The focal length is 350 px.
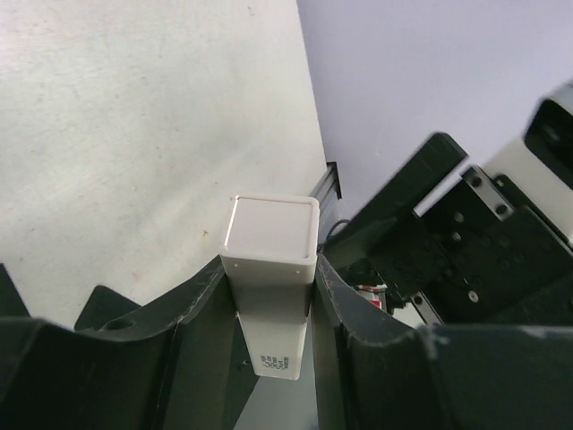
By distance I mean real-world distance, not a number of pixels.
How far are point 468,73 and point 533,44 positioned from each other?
95 mm

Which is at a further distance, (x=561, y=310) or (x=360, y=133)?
(x=360, y=133)

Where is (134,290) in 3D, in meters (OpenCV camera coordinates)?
(-0.131, 0.063, 0.307)

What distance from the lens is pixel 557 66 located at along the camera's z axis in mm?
563

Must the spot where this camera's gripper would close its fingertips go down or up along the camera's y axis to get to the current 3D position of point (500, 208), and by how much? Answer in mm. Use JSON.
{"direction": "up", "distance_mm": 23}

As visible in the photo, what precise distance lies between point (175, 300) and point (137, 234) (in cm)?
24.1

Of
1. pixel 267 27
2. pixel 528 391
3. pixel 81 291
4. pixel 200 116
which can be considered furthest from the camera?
pixel 267 27

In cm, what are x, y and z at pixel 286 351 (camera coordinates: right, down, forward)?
(0.1, 6.3, 16.6)

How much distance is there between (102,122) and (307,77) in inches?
18.54

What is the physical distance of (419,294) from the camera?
225mm

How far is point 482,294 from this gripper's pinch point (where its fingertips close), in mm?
125

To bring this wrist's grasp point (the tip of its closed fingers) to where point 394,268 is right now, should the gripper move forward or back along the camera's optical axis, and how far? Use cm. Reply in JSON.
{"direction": "forward", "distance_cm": 8.4}

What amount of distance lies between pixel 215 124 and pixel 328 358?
0.369m

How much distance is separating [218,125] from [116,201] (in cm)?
16.7

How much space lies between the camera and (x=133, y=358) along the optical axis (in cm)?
5.1

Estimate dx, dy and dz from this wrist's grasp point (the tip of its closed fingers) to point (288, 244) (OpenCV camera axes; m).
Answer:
(0.006, -0.010, -0.044)

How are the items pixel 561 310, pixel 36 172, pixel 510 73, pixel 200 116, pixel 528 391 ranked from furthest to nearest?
pixel 510 73, pixel 200 116, pixel 36 172, pixel 561 310, pixel 528 391

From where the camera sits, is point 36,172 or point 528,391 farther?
point 36,172

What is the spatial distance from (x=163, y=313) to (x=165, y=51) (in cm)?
32.6

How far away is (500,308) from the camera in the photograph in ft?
0.612

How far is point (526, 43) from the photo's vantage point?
1.836ft

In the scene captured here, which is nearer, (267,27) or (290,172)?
(267,27)

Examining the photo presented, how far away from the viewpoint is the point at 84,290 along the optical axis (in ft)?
0.869

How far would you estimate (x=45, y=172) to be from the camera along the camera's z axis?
0.781ft

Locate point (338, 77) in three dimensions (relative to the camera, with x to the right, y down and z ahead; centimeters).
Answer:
(10.7, -27.8, 69.1)

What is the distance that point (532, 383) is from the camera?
0.030 metres

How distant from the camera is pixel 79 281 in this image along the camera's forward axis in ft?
0.855
